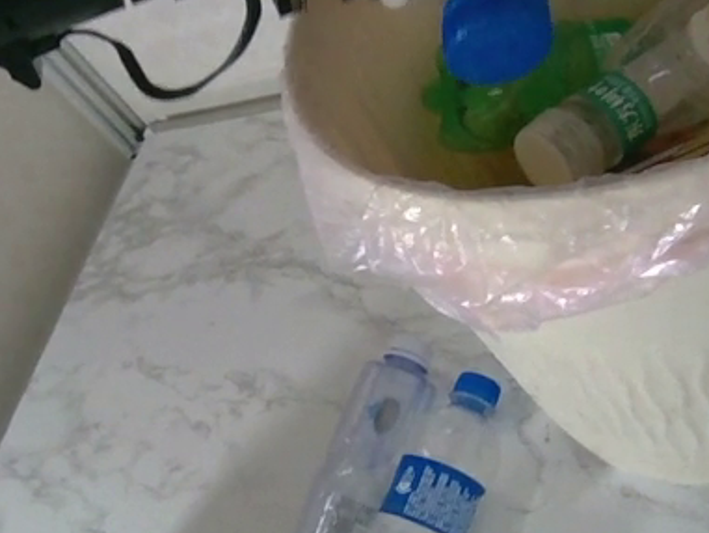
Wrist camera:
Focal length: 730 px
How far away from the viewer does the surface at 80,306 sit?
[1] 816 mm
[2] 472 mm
1
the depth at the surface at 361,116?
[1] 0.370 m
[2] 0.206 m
1
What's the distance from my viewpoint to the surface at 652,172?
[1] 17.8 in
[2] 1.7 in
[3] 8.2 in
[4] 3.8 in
3
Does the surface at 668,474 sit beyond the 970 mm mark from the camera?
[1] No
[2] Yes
1
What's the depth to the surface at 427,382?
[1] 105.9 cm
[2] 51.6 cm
2
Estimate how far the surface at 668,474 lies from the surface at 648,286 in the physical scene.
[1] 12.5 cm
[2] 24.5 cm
2
